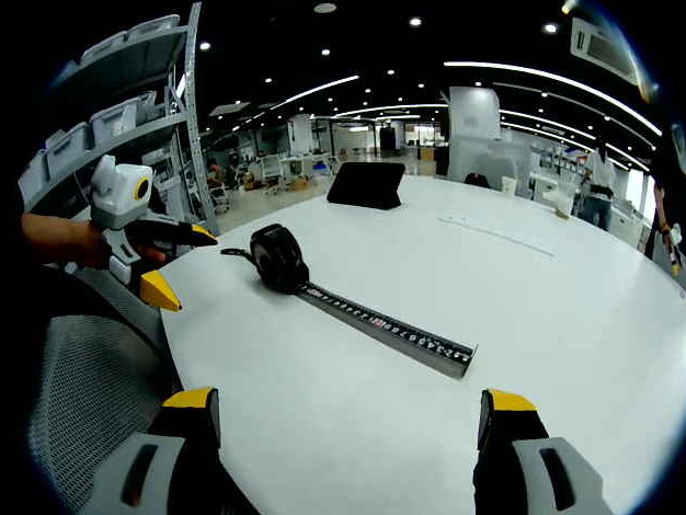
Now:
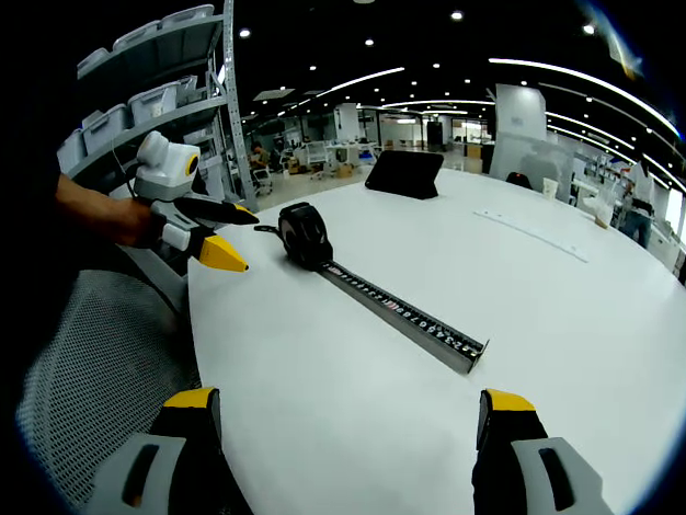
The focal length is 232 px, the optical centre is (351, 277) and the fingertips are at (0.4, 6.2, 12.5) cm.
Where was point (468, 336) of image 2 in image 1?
[458, 343]
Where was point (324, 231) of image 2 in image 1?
[300, 253]
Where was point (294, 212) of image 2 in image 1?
[267, 235]
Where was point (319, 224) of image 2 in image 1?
[294, 246]
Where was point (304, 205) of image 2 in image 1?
[276, 227]
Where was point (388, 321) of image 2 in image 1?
[375, 337]
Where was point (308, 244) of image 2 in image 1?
[284, 268]
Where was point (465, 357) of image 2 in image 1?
[457, 363]
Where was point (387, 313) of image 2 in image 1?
[374, 330]
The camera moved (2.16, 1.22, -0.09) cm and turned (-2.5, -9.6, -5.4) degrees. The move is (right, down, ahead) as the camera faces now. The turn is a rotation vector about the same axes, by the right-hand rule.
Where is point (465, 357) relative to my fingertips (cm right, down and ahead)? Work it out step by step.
Same point in image 1: (457, 363)
Lens distortion: noticeable, but triangulation still works here
With the camera's turn undone = (457, 363) rotated by (2.5, 9.6, 5.4) degrees = (497, 371)
Disparity in x = 497 - 465 = 32 px
Pixels from centre = 497 - 351 = 146 px
Depth = (focal length * move right - pixels from centre * move ahead) / disparity = (232 * 2.16 - 146 * (-0.09)) / 32 = (501.12 - (-13.14)) / 32 = 514.26 / 32 = 16.1 cm
Right of the camera: about 9.1 cm
Down from the camera: about 6.4 cm
Offset = (right, down, depth) - fingertips = (9.1, 6.4, 16.1) - (0.4, 6.2, 12.5) = (8.7, 0.2, 3.6) cm
Would the fingertips close on that exact spot? no
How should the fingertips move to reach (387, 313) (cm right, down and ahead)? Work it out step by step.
Same point in image 1: (374, 330)
Lens distortion: small
With the camera's turn undone = (374, 330) rotated by (2.5, 9.6, 5.4) degrees = (409, 325)
Disparity in x = 409 - 387 = 22 px
Pixels from centre = 409 - 351 = 58 px
Depth = (focal length * move right - pixels from centre * move ahead) / disparity = (232 * 2.16 - 58 * (-0.09)) / 22 = (501.12 - (-5.22)) / 22 = 506.34 / 22 = 23.0 cm
Right of the camera: about 3.7 cm
Down from the camera: about 3.7 cm
Offset = (right, down, depth) - fingertips = (3.7, 3.7, 23.0) - (0.4, 6.2, 12.5) = (3.3, -2.5, 10.5) cm
Would the fingertips close on that exact spot? no
